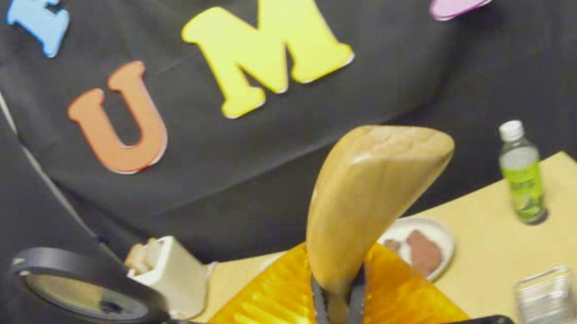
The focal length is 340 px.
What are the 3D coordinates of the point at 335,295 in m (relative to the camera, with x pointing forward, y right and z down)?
(0.110, 0.015, 0.056)

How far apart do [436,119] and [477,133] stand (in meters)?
0.117

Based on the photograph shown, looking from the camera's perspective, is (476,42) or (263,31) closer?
(476,42)

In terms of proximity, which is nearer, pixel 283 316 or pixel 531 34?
pixel 283 316

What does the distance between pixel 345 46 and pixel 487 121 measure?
405 millimetres

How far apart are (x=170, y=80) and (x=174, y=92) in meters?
0.037

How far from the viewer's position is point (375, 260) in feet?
0.407

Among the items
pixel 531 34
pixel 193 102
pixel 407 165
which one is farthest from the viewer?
pixel 193 102

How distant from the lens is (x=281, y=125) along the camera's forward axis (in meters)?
0.808

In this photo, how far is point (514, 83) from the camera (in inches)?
24.54

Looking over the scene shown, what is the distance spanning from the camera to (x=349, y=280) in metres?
0.110

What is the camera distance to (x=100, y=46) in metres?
0.737

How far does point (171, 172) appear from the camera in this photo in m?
0.869

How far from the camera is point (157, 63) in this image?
0.776 m

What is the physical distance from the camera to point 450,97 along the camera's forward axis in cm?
68.8

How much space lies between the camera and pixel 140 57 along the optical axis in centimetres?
76.5

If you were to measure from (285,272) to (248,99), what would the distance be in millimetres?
718

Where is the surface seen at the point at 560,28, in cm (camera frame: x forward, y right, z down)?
(51.9, 64.6, -33.7)

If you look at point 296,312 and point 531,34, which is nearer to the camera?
point 296,312

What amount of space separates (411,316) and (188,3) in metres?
0.853

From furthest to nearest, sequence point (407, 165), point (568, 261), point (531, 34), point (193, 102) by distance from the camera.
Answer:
point (193, 102) > point (531, 34) > point (568, 261) > point (407, 165)

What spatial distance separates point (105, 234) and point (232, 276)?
1.465 ft

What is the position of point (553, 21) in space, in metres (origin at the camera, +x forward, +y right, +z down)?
(0.517, 0.627, -0.355)
